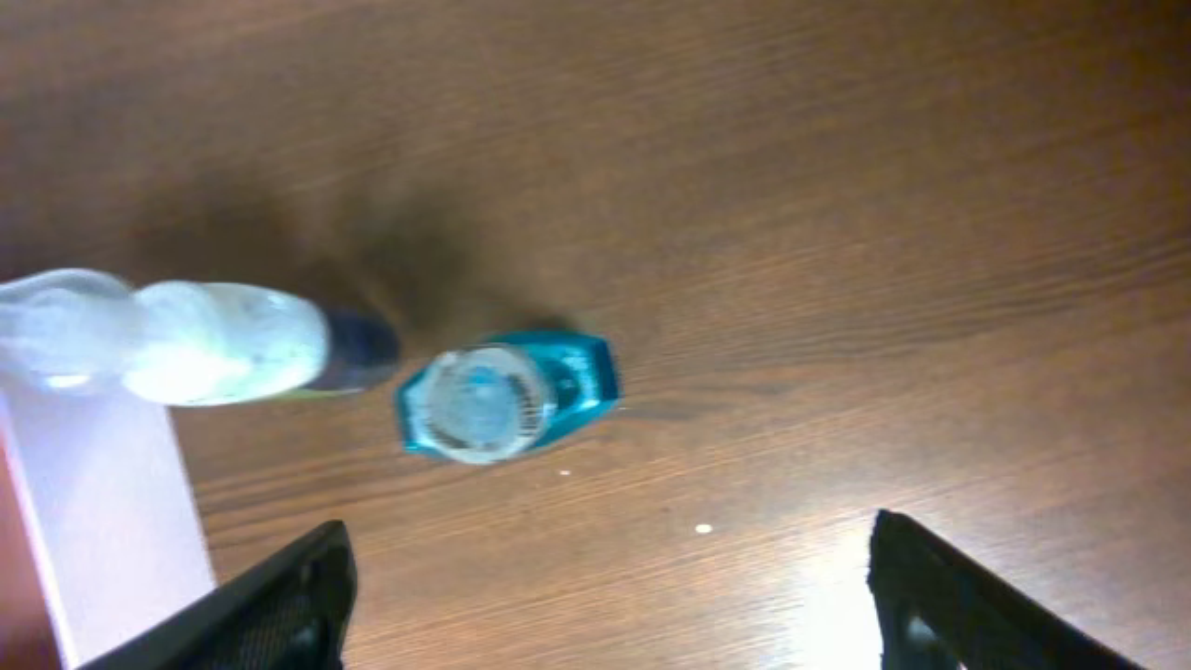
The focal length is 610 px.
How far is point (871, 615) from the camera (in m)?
0.32
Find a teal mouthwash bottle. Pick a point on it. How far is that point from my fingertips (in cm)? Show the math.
Where the fingertips would meet: pixel (588, 555), depth ~ 9.5 cm
Teal mouthwash bottle: pixel (507, 393), depth ~ 15.1 cm
Forward = object depth - fingertip depth = 15.1 - 9.5 = 5.6 cm
Right of the fingertips ~ -2.1 cm
Down from the fingertips ~ -2.0 cm
Straight-line distance = sqrt(forward**2 + right**2 + down**2) = sqrt(5.6**2 + (-2.1)**2 + (-2.0)**2) = 6.3 cm
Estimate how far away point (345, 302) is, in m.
0.33
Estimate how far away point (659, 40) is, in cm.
34.2
